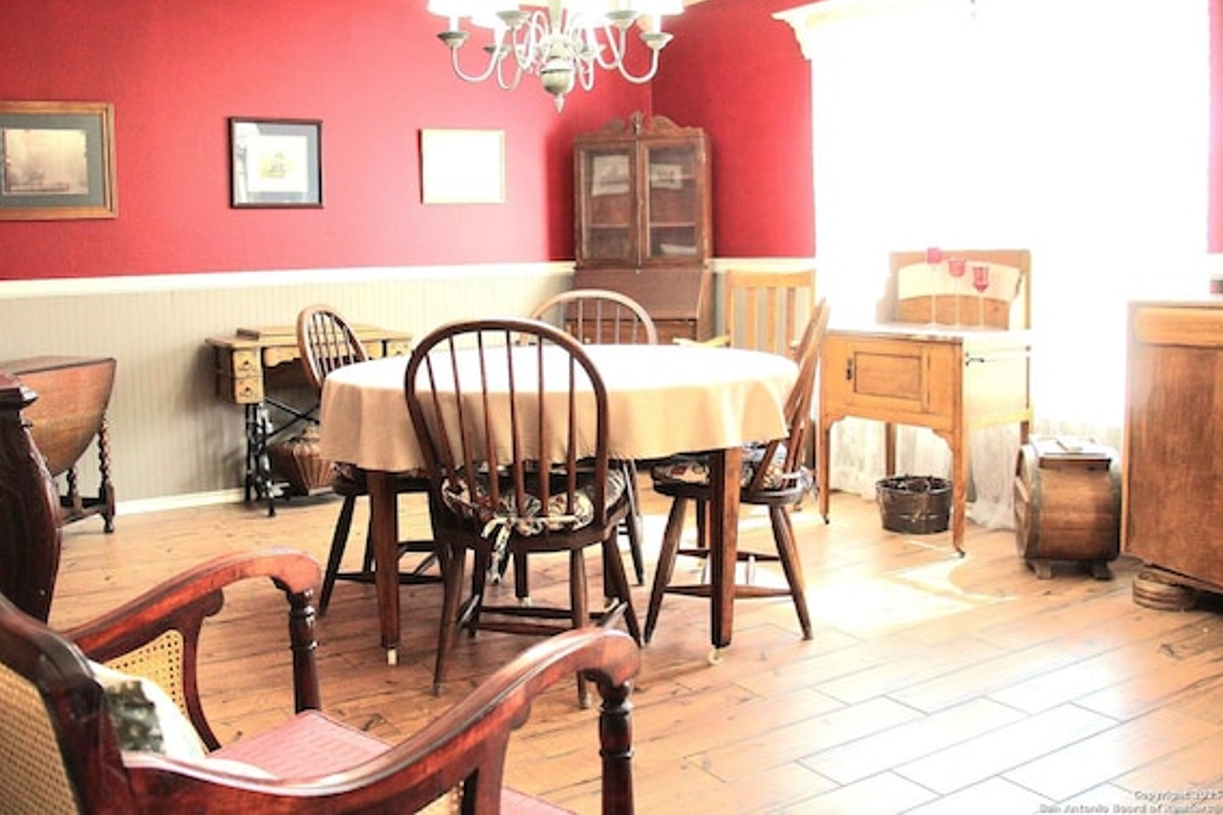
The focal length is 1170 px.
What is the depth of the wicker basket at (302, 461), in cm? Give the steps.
Opposite edges: (290, 434), (315, 495)
Physical span ≈ 28.0 cm
Apparent span = sqrt((315 - 290)^2 + (495 - 434)^2) = 66 px
Distance from the camera = focal length * physical span / apparent span = 1170 * 28.0 / 66 = 496.4 cm
